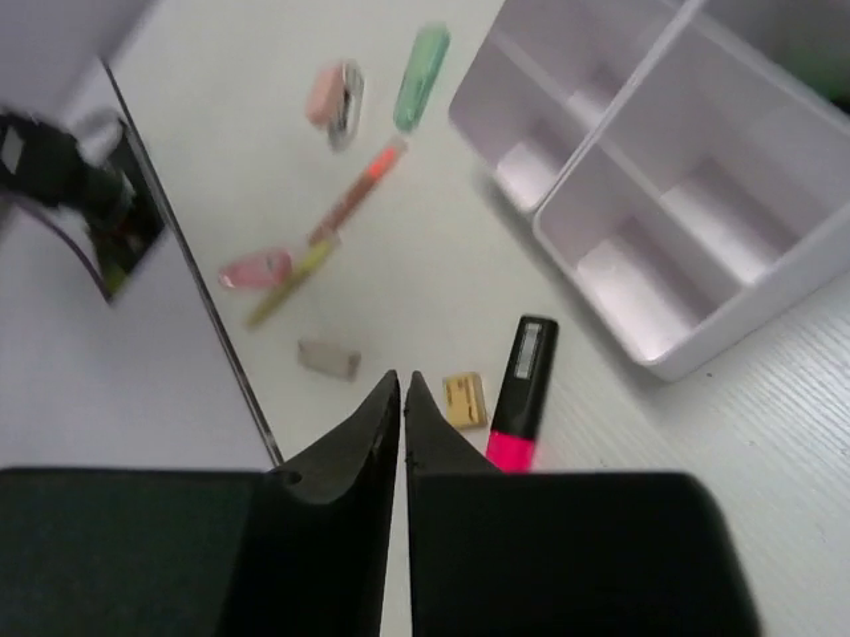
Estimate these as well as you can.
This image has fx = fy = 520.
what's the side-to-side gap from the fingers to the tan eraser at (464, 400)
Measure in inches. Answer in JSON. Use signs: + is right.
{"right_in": 1.2}
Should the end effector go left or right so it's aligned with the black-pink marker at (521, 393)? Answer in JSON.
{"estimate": "right"}
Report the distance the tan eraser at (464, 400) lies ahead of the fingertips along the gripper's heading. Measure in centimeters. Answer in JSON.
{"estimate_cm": 8.9}
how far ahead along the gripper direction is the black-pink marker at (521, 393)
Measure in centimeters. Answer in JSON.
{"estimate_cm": 8.1}
